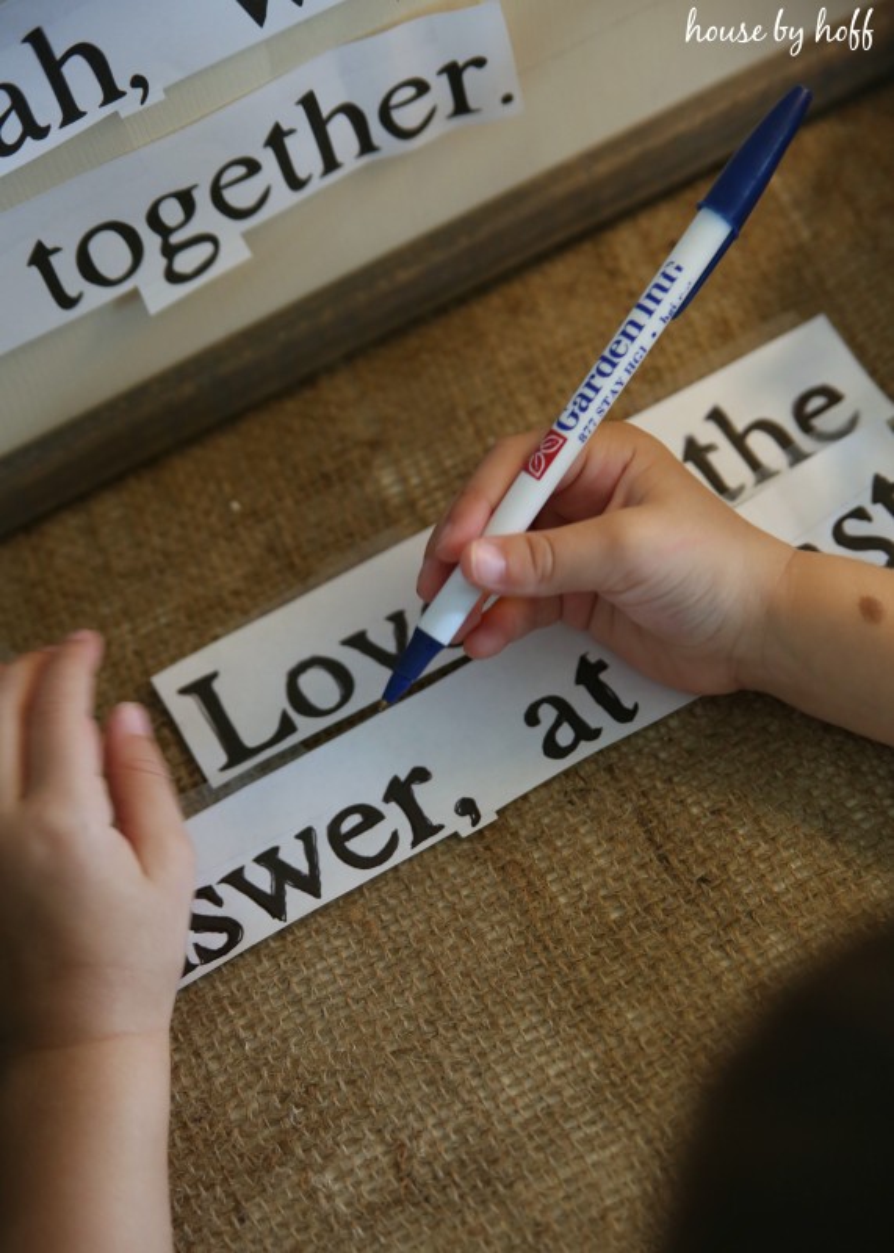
Roughly how long would you say the pen is, in millimeters?
about 141 mm
Tell me the distance from the viewpoint to the pen. Answer in millimeters.
about 346 mm
the depth at the blue pen cap at (750,174), in millimeters?
about 341 mm
